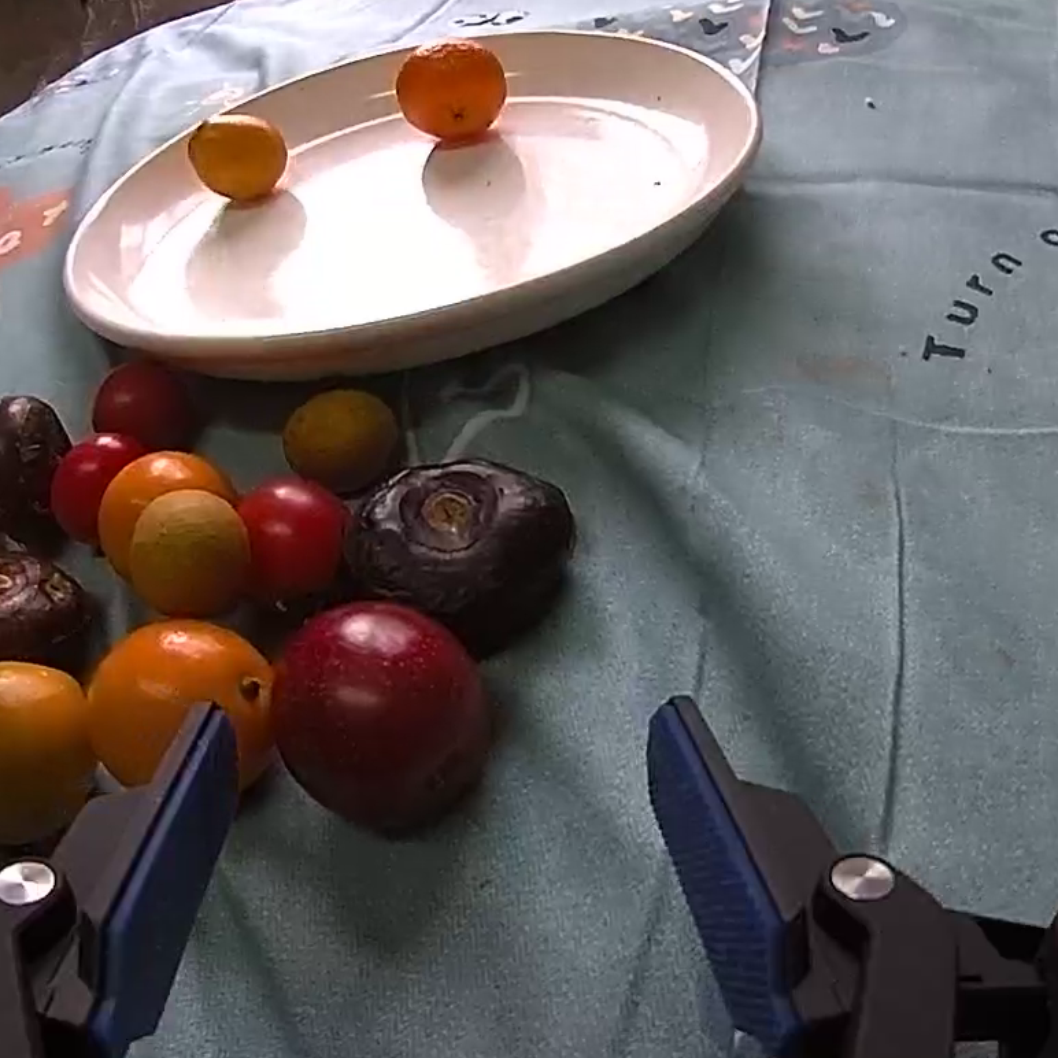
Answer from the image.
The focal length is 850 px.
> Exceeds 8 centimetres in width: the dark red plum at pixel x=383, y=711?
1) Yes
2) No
2
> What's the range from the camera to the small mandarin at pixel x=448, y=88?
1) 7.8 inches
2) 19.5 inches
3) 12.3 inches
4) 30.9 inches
3
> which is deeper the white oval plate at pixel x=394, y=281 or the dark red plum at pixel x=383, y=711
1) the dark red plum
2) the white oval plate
2
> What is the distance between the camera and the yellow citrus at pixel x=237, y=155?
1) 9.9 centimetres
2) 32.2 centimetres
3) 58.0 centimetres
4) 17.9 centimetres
2
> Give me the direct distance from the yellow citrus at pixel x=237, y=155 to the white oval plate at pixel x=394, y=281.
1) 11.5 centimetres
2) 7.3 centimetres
1
